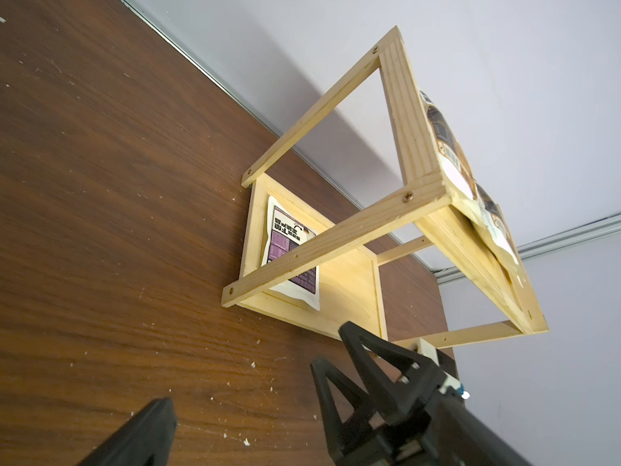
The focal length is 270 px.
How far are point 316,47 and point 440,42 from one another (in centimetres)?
17.3

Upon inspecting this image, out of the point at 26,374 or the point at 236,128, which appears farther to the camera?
the point at 236,128

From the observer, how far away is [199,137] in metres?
0.350

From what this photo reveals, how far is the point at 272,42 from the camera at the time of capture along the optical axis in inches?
16.31

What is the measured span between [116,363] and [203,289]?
0.308 feet

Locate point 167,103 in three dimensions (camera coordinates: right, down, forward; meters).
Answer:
(-0.177, -0.148, 0.335)

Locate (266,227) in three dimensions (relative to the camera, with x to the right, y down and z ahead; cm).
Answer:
(-5.6, -0.4, 34.1)

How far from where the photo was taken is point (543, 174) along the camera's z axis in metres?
0.575

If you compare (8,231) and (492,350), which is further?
(492,350)

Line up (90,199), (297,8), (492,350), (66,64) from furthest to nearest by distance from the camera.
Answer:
(492,350)
(297,8)
(66,64)
(90,199)

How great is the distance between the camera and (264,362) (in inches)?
11.56

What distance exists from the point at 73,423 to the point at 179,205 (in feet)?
0.631

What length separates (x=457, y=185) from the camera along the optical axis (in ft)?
0.642

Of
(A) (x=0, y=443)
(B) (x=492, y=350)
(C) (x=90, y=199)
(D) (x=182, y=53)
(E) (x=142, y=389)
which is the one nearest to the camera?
(A) (x=0, y=443)

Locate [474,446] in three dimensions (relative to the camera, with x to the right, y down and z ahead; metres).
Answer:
(0.037, 0.045, 0.061)

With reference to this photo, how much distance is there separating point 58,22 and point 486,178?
70.0cm

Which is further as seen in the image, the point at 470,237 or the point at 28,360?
the point at 470,237

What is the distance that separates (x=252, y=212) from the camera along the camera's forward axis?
1.100 feet

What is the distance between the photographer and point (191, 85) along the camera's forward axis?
0.376 metres

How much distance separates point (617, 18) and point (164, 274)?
0.614 m

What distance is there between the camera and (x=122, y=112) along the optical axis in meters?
0.286

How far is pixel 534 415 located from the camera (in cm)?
60.7

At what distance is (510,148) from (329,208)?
352 mm
